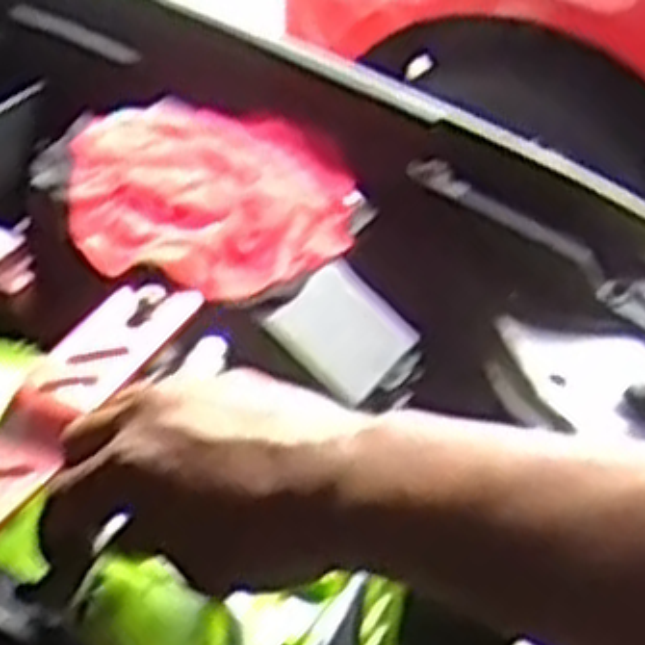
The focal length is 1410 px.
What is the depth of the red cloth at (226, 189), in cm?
77.1
